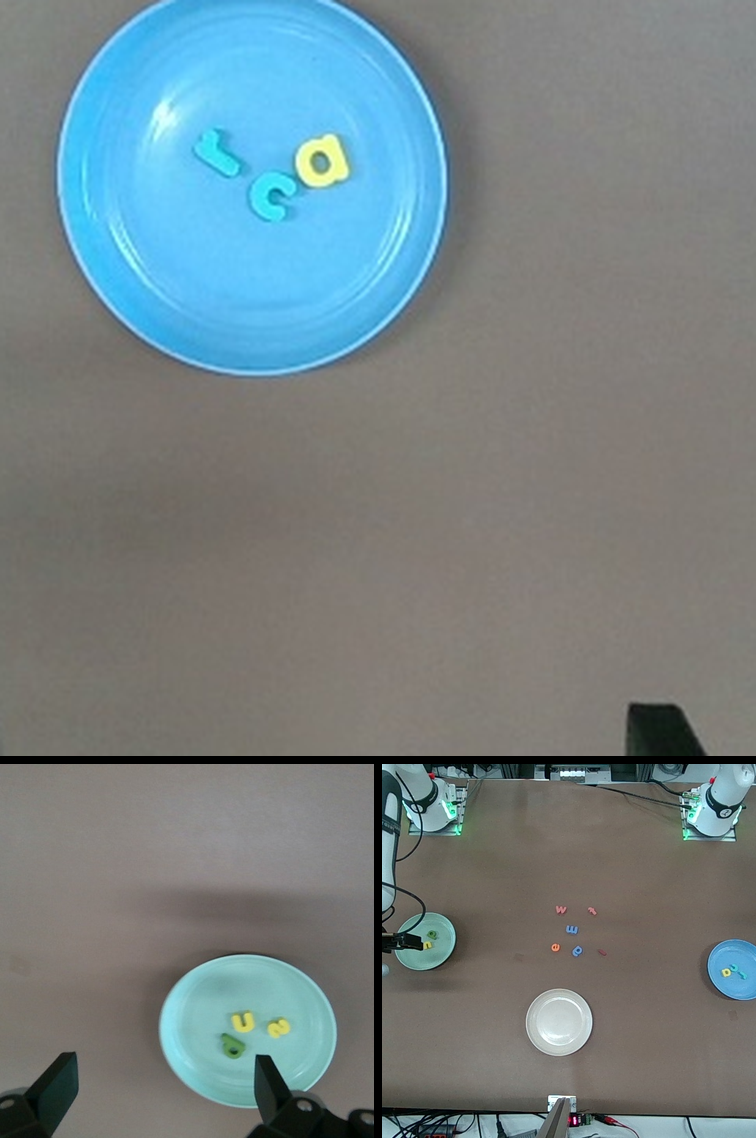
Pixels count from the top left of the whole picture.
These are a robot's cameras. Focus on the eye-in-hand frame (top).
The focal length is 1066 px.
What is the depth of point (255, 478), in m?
0.590
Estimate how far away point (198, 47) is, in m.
0.540
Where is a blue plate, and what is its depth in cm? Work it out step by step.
Position in the image: (163, 253)
Opposite edges: (59, 179), (447, 179)
Size in pixels = 447 - 59 = 388 px
Actual size ≈ 19.7 cm
Distance = focal length * actual size / size in pixels = 1066 * 19.7 / 388 = 54.1 cm
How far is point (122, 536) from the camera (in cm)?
60.1
